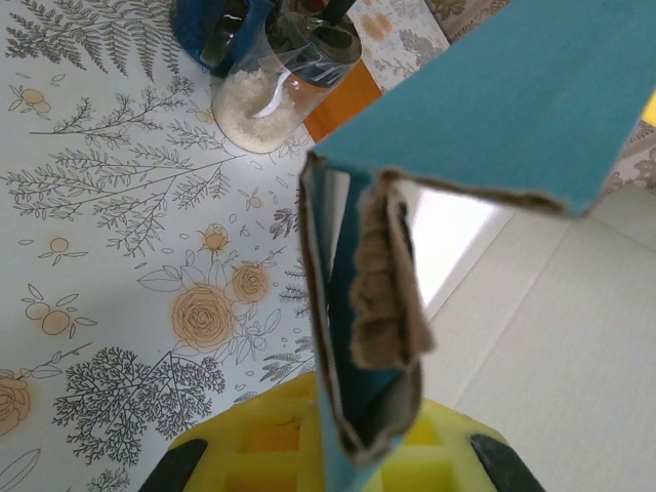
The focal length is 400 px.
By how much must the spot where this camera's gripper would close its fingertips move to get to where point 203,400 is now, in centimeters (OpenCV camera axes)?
(-7.7, 5.6, 13.9)

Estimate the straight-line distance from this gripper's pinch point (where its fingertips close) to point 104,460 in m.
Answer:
0.17

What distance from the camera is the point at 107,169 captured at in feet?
0.81

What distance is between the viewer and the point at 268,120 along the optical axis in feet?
0.94

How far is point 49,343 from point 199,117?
0.608 ft

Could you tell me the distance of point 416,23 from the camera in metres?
0.62

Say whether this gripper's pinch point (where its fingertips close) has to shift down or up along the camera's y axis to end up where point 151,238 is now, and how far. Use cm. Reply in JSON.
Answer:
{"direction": "up", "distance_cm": 4.0}

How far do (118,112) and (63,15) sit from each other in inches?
2.93

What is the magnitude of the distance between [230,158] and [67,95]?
0.11 m

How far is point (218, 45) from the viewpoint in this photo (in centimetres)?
26.3

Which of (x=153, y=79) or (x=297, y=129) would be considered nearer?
(x=153, y=79)

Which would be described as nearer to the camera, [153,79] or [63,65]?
[63,65]

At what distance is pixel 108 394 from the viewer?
206 millimetres

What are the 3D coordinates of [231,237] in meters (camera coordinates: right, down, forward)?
(-0.071, -0.007, 0.283)

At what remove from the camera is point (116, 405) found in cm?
20.6

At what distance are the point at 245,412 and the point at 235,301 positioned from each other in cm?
20.1

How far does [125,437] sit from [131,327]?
5.7 cm

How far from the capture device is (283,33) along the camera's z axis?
23.7cm

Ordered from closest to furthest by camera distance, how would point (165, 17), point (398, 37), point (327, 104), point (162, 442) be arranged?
point (162, 442) → point (165, 17) → point (327, 104) → point (398, 37)

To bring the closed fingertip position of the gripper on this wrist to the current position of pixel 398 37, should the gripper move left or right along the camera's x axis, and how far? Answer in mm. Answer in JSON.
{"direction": "right", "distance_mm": 93}

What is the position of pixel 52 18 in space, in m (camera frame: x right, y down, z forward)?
(-0.183, -0.149, 0.259)

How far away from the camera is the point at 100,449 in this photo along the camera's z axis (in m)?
0.20

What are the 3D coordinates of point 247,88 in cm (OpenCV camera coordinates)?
(-5.8, -10.9, 27.5)

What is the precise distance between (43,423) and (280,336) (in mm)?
138

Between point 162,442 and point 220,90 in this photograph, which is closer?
point 162,442

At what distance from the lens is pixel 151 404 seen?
0.22 meters

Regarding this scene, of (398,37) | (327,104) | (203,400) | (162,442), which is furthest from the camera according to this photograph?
(398,37)
